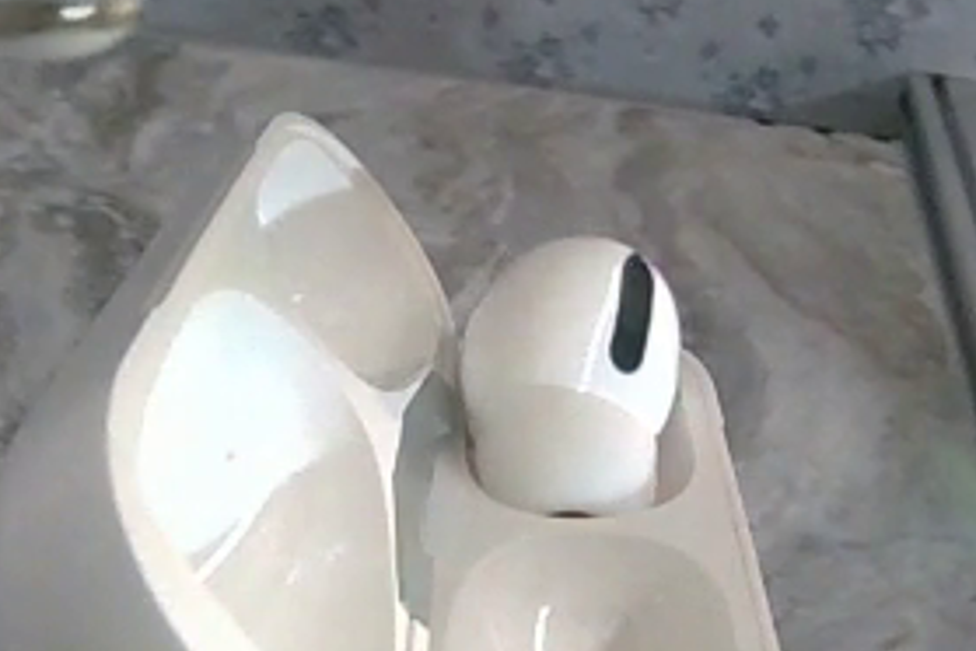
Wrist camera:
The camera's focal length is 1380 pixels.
the earbud at <571, 358> real width ... 0.013 meters.
